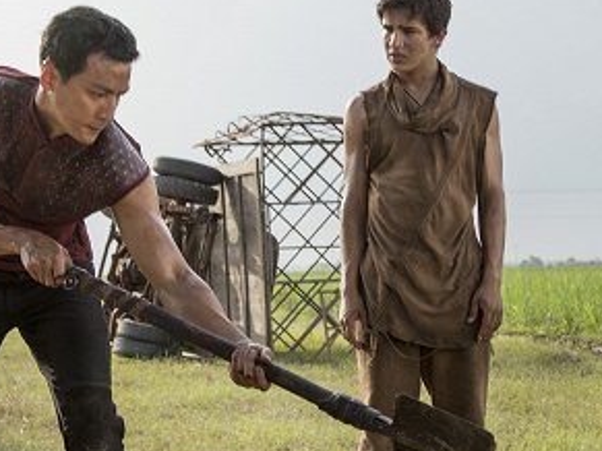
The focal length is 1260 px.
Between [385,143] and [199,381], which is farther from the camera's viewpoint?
[199,381]

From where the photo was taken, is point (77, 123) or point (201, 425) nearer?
point (77, 123)

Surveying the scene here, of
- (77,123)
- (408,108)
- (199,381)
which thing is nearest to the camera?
(77,123)

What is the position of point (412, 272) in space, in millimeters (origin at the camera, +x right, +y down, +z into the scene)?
(375, 156, 4216)

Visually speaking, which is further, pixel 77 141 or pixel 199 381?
pixel 199 381

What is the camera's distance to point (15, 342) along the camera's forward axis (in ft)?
54.3

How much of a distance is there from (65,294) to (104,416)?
1.17ft

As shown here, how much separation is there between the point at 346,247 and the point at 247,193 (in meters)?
8.59

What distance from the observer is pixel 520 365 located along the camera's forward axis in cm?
1236

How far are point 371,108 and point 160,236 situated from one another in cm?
101

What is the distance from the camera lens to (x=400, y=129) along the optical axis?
166 inches

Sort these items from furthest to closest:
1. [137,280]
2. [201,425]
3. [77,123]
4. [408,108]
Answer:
[137,280], [201,425], [408,108], [77,123]

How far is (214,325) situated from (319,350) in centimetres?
1013

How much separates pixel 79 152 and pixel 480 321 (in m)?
1.57

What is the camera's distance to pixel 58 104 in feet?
10.8

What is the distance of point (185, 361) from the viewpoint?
1297cm

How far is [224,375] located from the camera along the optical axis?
11.7 meters

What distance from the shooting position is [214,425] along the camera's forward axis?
8.51m

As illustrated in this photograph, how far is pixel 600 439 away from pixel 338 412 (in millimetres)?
4660

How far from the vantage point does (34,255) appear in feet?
10.7

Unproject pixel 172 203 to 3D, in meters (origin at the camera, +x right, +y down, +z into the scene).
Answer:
(-1.36, -0.23, 13.27)

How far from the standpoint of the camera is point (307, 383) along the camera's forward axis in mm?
3369

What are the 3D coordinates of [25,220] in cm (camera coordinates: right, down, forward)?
(-77, -1, 351)
